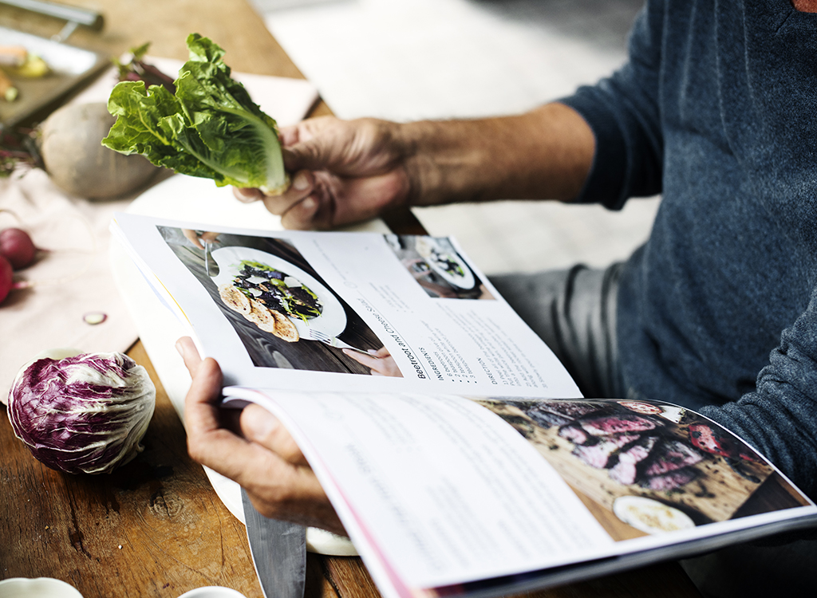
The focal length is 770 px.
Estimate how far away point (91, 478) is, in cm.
43.4
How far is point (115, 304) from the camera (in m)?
0.542
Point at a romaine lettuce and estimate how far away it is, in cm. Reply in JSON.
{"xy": [200, 125], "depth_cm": 50.1}
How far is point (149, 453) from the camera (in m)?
0.451
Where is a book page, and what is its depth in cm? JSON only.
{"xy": [341, 308], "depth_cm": 47.6}
